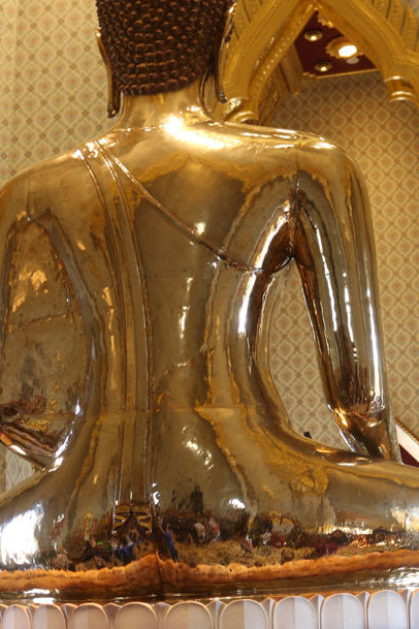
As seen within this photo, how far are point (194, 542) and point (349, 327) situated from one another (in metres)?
0.59

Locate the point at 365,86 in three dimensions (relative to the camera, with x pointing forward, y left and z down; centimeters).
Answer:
(753, -131, -191)

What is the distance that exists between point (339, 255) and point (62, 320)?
638 millimetres

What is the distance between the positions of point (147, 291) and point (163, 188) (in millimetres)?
222

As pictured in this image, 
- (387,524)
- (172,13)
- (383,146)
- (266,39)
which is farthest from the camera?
(383,146)

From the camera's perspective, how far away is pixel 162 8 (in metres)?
2.14

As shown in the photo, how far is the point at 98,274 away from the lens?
6.46 feet

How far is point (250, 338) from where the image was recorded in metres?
1.96

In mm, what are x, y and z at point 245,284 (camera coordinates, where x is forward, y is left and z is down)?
(1945, -76, -64)

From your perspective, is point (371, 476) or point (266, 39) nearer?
point (371, 476)

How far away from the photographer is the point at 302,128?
7487 mm

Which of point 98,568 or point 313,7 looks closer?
point 98,568

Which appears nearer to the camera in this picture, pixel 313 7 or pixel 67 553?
pixel 67 553

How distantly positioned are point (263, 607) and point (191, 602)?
117mm

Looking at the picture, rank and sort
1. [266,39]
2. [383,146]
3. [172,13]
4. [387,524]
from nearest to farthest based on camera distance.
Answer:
[387,524] → [172,13] → [266,39] → [383,146]

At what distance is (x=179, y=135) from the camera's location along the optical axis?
202cm

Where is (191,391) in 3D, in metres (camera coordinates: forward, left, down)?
(1.85, 0.04, 0.15)

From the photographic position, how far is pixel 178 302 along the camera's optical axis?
1.89 m

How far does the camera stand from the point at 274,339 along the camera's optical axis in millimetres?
7029

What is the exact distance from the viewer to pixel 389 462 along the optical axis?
1.83 m

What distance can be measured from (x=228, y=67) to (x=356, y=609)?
3.32 m

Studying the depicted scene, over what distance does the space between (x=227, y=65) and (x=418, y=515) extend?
311 cm

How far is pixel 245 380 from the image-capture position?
1.91 meters
